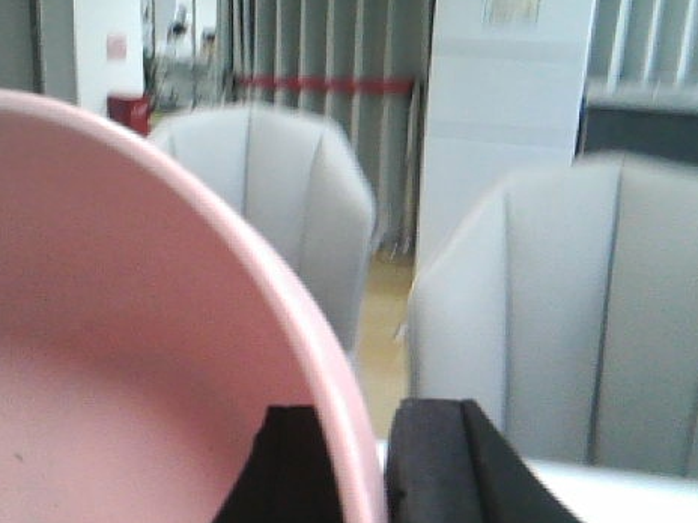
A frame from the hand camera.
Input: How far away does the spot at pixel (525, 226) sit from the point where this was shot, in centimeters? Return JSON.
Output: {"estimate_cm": 95.6}
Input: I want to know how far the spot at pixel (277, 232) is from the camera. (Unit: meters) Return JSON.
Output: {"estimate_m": 1.442}
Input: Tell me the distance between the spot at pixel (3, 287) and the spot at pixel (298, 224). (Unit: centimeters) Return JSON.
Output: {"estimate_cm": 127.8}
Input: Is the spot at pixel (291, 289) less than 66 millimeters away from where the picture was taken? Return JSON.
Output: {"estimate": false}
